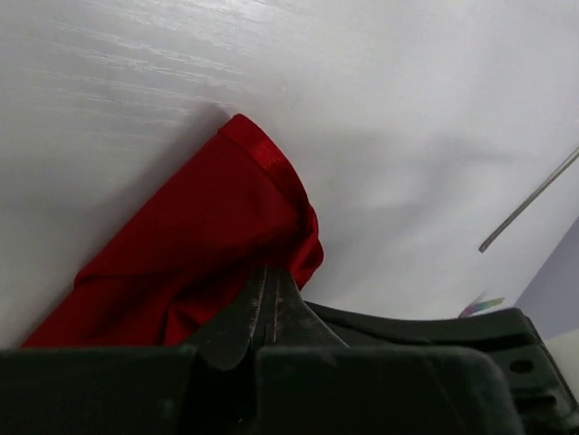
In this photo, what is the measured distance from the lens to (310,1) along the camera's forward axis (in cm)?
12.7

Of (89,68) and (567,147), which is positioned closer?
(89,68)

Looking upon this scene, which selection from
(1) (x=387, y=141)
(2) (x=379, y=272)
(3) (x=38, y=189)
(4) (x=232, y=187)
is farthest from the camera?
(2) (x=379, y=272)

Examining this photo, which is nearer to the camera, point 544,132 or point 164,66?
point 164,66

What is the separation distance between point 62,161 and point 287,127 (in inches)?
2.98

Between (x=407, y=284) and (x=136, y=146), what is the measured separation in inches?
9.72

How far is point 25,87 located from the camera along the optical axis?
93 millimetres

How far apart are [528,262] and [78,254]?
1.900 feet

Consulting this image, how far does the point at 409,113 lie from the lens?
190 mm

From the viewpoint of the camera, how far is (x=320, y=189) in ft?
0.59

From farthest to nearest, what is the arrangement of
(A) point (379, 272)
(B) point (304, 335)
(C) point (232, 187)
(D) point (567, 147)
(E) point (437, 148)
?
(D) point (567, 147), (A) point (379, 272), (E) point (437, 148), (C) point (232, 187), (B) point (304, 335)

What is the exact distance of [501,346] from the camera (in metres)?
0.15

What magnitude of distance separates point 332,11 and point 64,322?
0.14 m

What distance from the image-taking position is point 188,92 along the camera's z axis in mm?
118

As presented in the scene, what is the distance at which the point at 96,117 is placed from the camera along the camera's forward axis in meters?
0.11

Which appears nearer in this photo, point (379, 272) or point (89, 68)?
point (89, 68)

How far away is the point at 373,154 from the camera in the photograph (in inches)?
7.48

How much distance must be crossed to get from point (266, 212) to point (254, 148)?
0.082 feet

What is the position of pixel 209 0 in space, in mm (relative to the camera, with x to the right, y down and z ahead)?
(-22, -58, 108)

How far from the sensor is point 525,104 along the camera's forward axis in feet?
0.86

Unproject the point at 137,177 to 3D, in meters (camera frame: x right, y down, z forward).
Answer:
(-0.047, -0.012, 0.122)

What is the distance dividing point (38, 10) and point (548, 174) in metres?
0.42

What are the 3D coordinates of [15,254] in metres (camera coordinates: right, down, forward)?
(-0.078, 0.010, 0.112)
